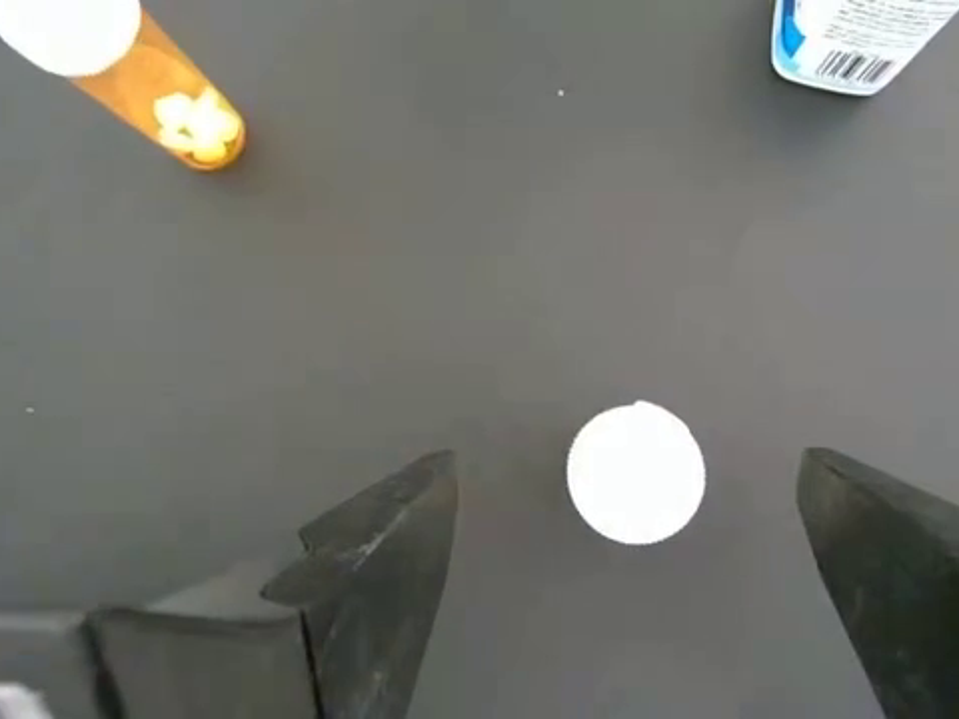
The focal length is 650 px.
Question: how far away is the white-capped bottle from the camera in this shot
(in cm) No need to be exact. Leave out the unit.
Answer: 13

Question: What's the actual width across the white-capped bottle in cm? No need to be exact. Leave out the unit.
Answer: 3

